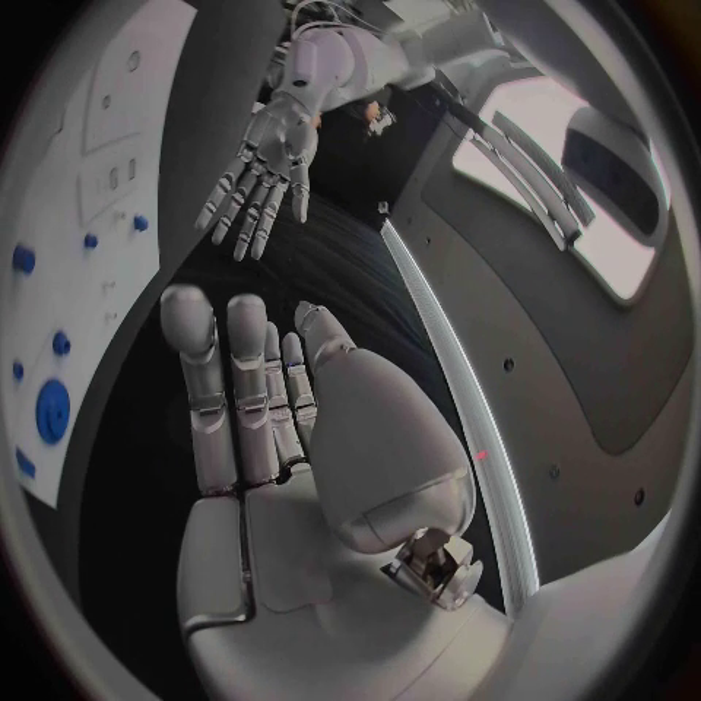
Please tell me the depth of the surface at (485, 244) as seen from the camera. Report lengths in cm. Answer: 126.2cm
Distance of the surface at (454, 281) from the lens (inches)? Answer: 60.0in
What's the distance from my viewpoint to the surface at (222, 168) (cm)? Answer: 39.5cm
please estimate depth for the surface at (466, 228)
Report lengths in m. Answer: 1.456m
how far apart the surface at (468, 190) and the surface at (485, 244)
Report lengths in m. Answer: 0.590m
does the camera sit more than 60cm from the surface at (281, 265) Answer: yes
